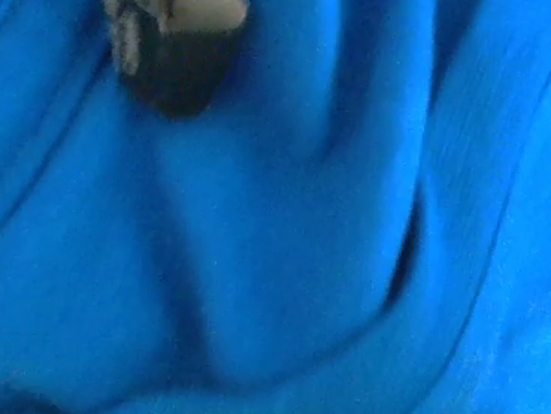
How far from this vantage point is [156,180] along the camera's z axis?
0.251 feet

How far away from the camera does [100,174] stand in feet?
0.247

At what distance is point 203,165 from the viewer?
0.253 ft

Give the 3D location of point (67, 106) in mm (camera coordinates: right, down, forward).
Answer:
(-26, -12, 74)

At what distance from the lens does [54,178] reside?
0.073m

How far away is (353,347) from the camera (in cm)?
8.3

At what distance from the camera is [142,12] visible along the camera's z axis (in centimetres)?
6.9

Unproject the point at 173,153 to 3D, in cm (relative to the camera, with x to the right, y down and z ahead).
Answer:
(-1.3, -0.7, 7.6)

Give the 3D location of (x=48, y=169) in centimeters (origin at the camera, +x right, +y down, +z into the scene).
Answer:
(-2.8, -0.5, 7.3)

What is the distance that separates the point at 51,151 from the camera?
0.241 feet

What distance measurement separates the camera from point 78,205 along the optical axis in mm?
75

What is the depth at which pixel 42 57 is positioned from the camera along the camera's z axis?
7.3 centimetres
